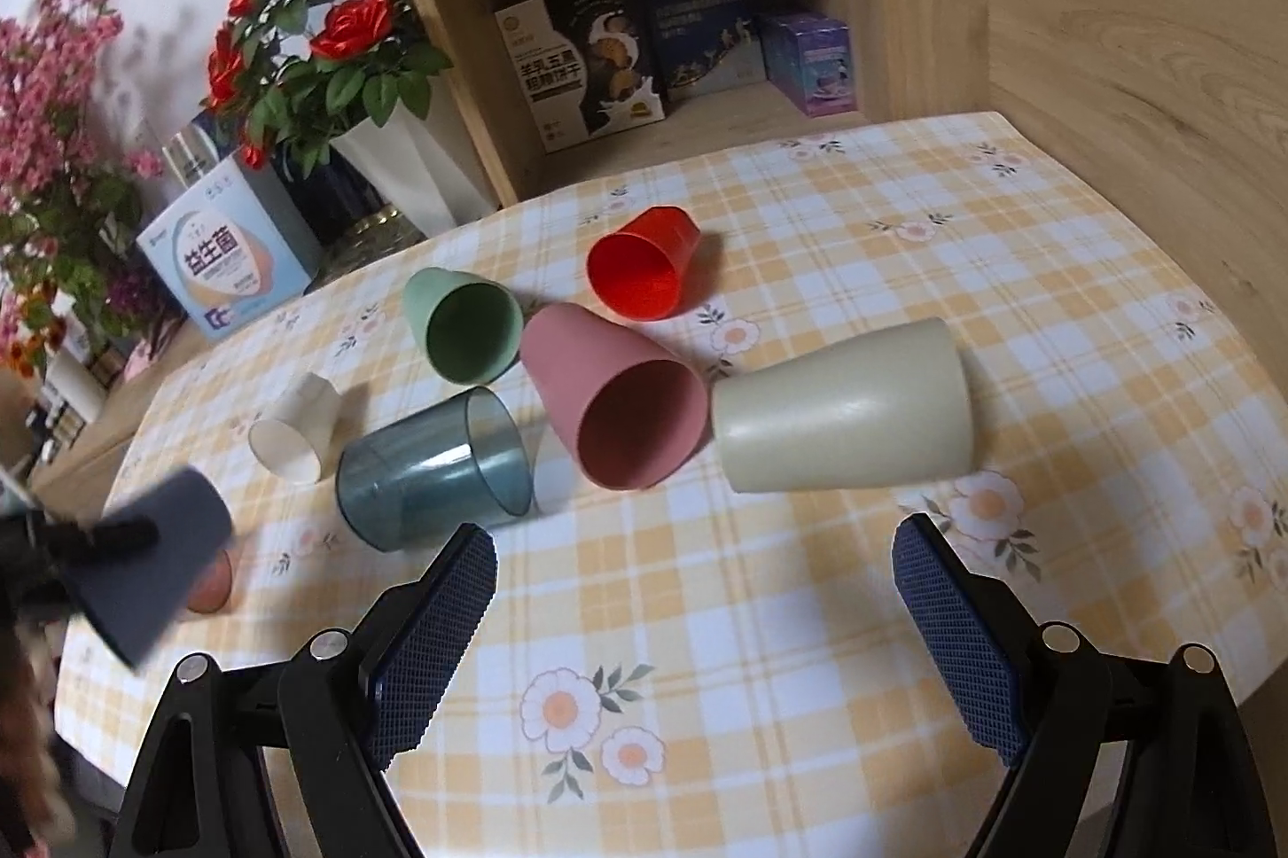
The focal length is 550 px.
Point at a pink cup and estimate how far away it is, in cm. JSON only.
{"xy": [627, 408], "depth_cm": 30.0}
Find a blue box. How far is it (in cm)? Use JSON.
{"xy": [700, 7], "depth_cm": 62.9}
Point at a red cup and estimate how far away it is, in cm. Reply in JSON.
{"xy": [636, 268], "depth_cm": 36.7}
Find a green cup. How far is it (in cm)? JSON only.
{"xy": [464, 320], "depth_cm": 36.6}
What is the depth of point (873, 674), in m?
0.189
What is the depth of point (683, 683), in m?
0.204
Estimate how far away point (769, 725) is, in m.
0.185
